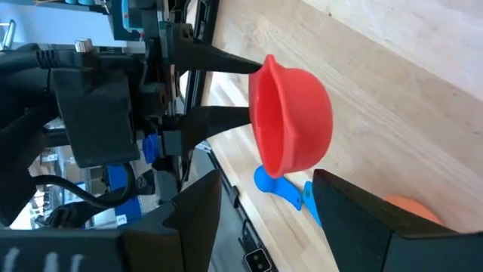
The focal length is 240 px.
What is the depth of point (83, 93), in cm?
12.4
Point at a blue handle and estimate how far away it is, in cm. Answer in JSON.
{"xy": [277, 186], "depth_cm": 42.3}
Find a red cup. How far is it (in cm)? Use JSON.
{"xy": [290, 108], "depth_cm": 10.7}
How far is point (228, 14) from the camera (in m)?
0.496
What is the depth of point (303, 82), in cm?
11.8
